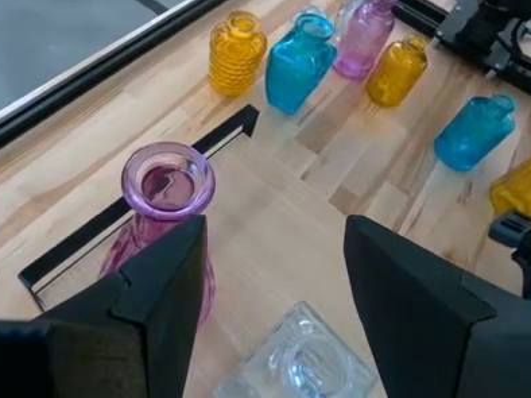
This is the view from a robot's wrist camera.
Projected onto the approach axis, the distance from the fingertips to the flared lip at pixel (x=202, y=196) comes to 5.3 centimeters.
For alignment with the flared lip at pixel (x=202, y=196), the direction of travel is left.
